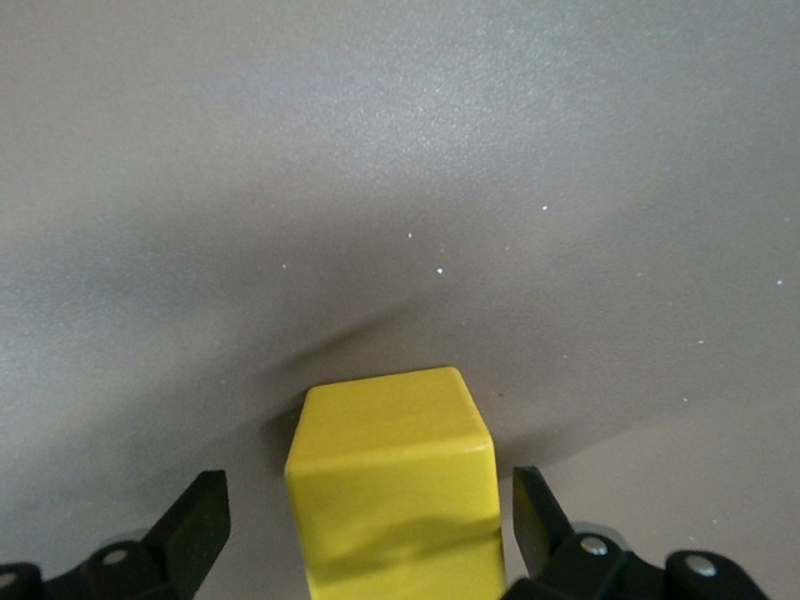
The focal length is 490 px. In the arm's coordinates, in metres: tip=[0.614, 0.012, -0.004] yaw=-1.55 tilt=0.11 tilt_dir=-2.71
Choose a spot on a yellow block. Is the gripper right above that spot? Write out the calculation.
Yellow block: at (394, 483)
Where the gripper would land: (371, 478)
Gap right in the picture ~ 0.006 m
Gap up in the picture ~ 0.019 m
Picture right, in the arm's axes = (cos(yaw), sin(yaw)) = (cos(-1.55), sin(-1.55)) = (0.021, -1.000)
Picture up, in the arm's axes = (-sin(yaw), cos(yaw)) = (1.000, 0.021)
Move = gap right * picture right + gap up * picture up = 0.006 * (0.021, -1.000) + 0.019 * (1.000, 0.021) = (0.019, -0.006) m
New position = tip + move = (0.614, 0.012) + (0.019, -0.006) = (0.633, 0.006) m
Length of the move = sqrt(0.019**2 + (-0.006)**2) = 0.01992 m
Lined up (within 0.02 m)? 0.01992 < 0.02, so yes
